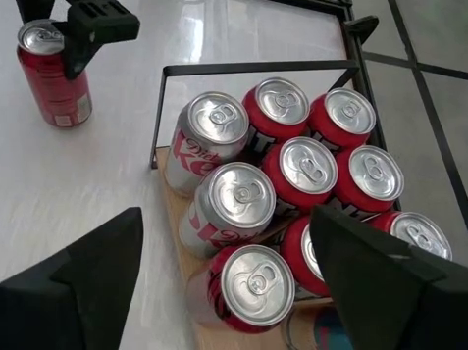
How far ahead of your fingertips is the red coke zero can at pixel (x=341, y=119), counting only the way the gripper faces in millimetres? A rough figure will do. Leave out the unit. 206
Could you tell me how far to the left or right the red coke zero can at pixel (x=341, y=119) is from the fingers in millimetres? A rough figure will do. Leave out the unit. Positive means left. -127
